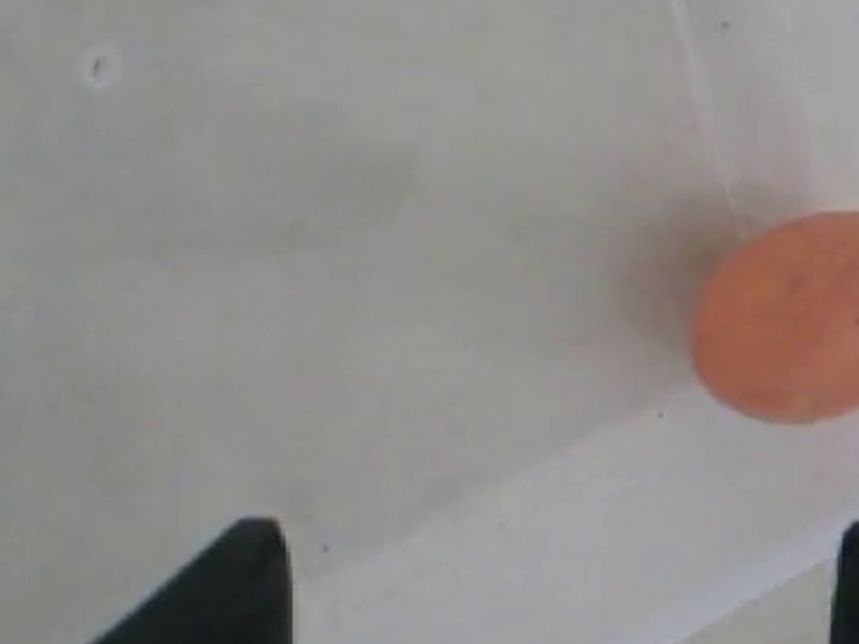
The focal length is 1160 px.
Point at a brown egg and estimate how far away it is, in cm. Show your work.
Pixel: (820, 314)
Edge pixels: (788, 223), (850, 408)
Apparent size = sqrt((850 - 788)^2 + (408 - 223)^2) = 195 px
True size: about 4.1 cm
Depth = focal length * true size / apparent size = 1160 * 4.1 / 195 = 24.4 cm
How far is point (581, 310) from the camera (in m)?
0.263
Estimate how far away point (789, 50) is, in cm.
26.5
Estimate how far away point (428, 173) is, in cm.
24.5
